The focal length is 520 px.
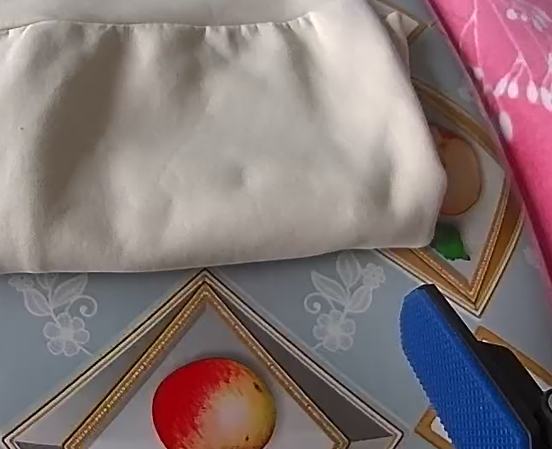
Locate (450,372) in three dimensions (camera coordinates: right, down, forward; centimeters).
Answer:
(3.5, 3.0, 9.7)

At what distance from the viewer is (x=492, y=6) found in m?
0.440

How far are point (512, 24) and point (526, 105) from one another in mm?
100

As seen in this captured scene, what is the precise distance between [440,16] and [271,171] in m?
0.296

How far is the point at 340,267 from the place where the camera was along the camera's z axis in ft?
0.956

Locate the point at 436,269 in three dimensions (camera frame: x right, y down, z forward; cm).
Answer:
(9.3, 2.8, 29.2)

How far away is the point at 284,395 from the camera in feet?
0.811

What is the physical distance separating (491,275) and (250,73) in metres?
0.196

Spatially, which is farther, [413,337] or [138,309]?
[138,309]

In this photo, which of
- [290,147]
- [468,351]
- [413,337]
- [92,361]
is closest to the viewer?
[468,351]

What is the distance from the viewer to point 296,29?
0.356 m

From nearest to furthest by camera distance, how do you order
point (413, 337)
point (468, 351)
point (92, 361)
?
point (468, 351) → point (413, 337) → point (92, 361)

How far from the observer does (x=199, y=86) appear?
0.314 meters

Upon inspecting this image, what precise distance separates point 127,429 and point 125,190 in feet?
0.391

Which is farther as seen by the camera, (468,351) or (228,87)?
(228,87)

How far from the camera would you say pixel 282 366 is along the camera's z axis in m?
0.255

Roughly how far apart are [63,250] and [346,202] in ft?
0.474

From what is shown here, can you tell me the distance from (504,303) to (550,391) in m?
0.220

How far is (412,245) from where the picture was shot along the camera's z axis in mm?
287

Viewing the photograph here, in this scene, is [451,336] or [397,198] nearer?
[451,336]

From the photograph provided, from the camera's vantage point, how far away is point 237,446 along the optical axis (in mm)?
228

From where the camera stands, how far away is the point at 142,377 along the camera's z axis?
0.779ft

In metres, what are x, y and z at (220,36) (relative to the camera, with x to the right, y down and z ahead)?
(-0.036, -0.126, 0.335)
